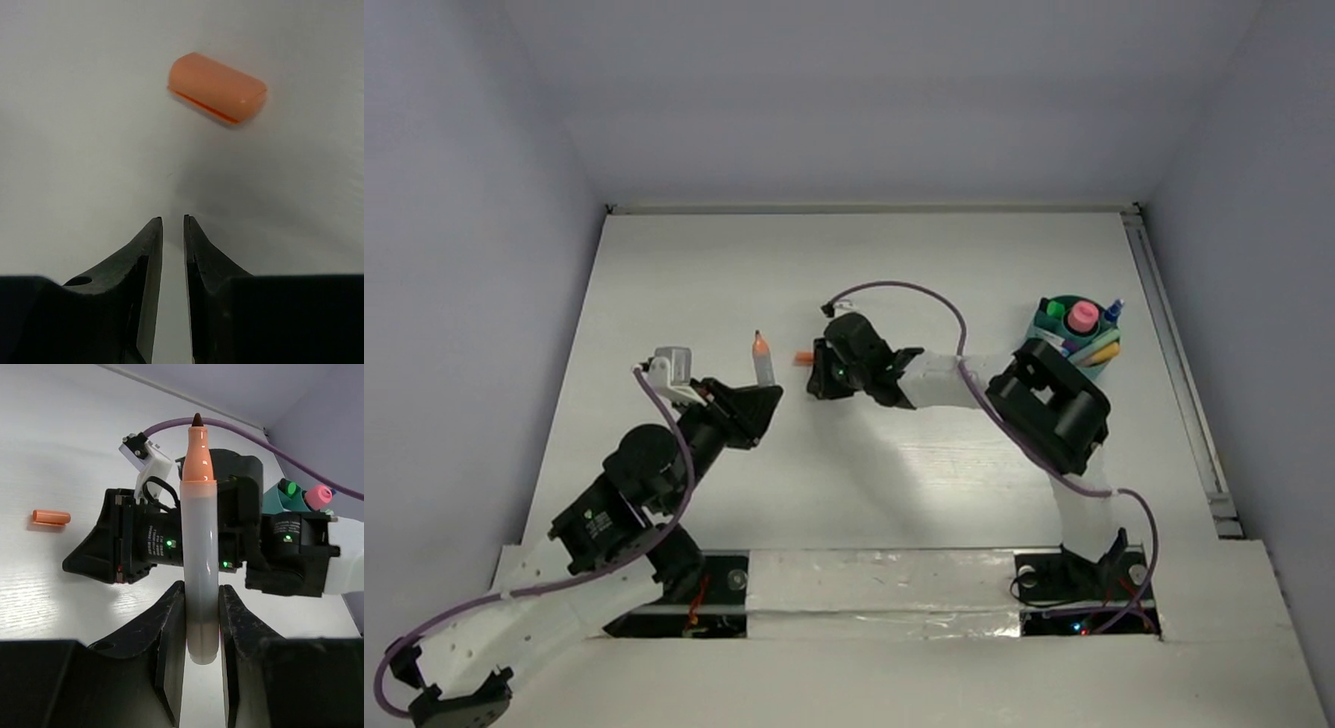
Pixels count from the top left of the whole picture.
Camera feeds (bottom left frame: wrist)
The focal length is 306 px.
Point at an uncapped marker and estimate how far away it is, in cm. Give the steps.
Location: (198, 560)
Edges: (182, 539), (217, 539)
Size in the image = 217 - 182 = 35 px
Actual size ≈ 1.4 cm
Depth = focal length · actual size / size in the image = 306 · 1.4 / 35 = 12.2 cm
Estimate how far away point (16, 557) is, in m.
0.337
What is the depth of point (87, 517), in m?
0.418
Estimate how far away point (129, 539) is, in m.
0.301
